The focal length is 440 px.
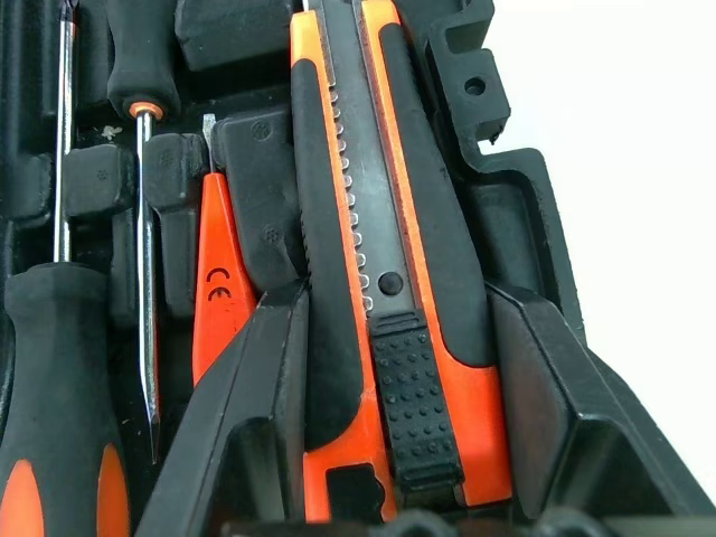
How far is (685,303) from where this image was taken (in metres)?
0.12

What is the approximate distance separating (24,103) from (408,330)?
0.429 ft

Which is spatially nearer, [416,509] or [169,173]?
[416,509]

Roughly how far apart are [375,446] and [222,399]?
36mm

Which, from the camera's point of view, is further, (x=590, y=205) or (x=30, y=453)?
(x=590, y=205)

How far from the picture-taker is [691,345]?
0.373 ft

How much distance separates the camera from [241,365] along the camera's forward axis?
7.0 cm

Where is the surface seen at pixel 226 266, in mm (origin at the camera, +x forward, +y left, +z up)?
(108, 32, 1)

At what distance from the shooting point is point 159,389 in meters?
0.11

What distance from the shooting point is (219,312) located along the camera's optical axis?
0.10m

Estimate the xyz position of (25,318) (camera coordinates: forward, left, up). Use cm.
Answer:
(10.6, 8.1, -1.1)

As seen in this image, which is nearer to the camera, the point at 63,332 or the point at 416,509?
the point at 416,509

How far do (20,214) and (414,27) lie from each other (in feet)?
0.38

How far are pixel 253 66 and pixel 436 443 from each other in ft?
0.37

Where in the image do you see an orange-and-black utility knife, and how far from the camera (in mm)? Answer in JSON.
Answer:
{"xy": [382, 224], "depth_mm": 106}

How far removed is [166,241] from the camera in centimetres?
11.3

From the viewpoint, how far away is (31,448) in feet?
0.32

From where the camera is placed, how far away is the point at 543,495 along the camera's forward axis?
0.07 metres
